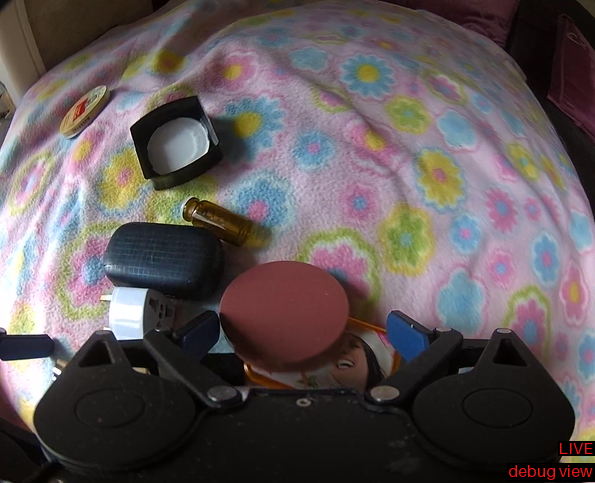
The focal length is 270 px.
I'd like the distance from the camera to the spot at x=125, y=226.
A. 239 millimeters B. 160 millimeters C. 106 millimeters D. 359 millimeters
B.
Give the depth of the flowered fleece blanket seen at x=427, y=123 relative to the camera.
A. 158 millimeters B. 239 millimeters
B.
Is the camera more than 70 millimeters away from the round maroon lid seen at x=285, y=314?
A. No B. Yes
B.
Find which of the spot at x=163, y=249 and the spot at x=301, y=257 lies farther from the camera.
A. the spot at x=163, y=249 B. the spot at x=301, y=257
B.
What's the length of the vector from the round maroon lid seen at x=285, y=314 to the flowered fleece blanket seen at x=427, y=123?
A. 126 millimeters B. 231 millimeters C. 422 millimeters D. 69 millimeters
B.
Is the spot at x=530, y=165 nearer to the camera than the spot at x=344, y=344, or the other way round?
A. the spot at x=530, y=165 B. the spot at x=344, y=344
B.
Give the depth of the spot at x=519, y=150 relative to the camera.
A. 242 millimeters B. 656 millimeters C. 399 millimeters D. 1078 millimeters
A.
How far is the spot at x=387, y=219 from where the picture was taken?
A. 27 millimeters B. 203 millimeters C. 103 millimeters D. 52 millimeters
B.
